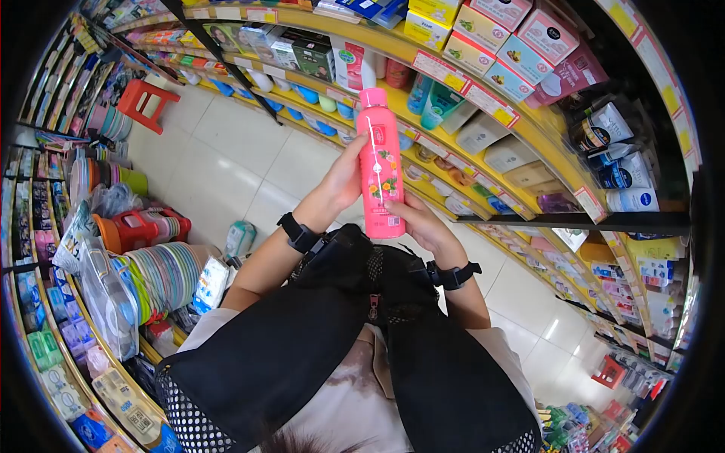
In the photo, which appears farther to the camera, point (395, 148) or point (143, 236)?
point (143, 236)

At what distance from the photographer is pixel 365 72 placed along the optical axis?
46.5 cm

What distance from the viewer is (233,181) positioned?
51.71 inches

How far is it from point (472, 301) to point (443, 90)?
0.383m

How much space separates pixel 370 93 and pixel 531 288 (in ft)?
5.172

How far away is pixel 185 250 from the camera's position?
941 mm

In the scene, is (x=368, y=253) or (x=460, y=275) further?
(x=368, y=253)

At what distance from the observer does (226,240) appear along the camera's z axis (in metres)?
1.240

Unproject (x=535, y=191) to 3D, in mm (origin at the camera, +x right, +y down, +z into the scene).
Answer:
(465, -83, 461)

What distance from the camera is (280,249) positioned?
309 millimetres

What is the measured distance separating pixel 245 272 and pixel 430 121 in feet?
1.603

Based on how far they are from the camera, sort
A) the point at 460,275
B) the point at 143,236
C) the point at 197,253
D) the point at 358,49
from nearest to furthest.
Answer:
1. the point at 460,275
2. the point at 358,49
3. the point at 143,236
4. the point at 197,253

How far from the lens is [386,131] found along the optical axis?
30.6 centimetres

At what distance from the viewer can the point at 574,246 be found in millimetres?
486

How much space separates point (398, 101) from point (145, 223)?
54.98 inches

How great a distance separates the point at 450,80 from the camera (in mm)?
288

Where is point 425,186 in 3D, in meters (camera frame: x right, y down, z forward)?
(0.349, -0.186, 1.106)

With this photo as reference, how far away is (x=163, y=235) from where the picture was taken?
1.045 meters

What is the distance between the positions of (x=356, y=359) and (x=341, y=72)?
561 millimetres

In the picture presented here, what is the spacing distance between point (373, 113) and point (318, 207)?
15.7cm

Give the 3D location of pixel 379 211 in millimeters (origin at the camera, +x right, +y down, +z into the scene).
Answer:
(34, -16, 316)

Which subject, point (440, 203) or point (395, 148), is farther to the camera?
point (440, 203)

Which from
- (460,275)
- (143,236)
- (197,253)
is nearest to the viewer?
(460,275)
